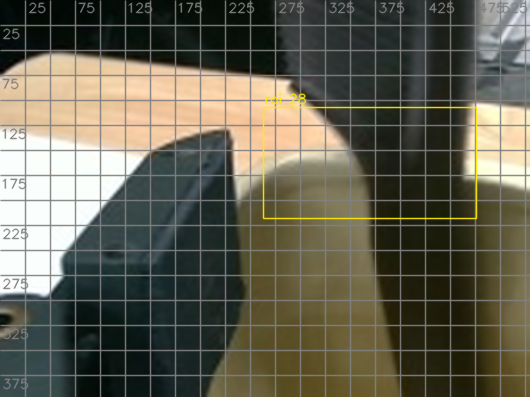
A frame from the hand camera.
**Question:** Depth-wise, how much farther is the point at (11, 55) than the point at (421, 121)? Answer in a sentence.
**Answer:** It's 114.6 centimeters farther away.

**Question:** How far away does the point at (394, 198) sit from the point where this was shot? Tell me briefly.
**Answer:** Looks like 12.3 centimeters.

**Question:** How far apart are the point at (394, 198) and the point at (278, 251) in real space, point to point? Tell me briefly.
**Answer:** About 3.2 centimeters, straight-line.

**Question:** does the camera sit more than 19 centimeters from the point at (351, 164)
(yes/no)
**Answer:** No

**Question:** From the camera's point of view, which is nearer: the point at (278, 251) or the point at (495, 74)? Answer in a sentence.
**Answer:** The point at (278, 251) is the nearer one.

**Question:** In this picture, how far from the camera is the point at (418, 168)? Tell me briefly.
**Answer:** 11.7 centimeters or so.

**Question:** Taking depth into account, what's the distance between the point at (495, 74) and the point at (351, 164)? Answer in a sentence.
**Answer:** It's about 152.2 centimeters.

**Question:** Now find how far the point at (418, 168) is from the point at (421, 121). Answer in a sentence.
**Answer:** That's roughly 0.9 centimeters.

